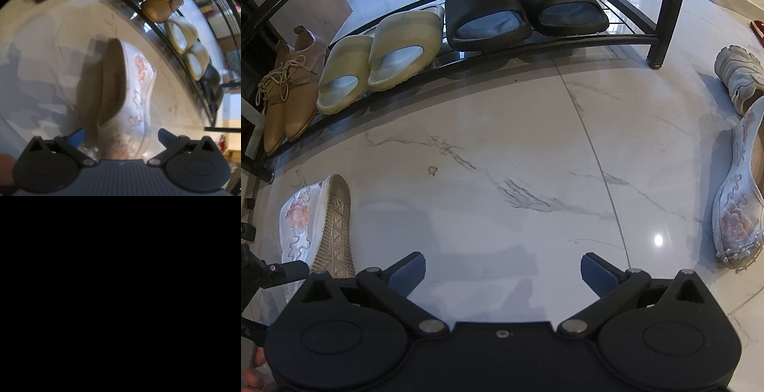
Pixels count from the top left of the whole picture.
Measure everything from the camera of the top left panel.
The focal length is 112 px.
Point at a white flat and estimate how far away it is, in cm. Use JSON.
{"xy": [135, 93], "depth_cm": 15.5}
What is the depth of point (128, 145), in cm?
12.5
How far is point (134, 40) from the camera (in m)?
0.252
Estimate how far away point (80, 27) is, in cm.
18.6
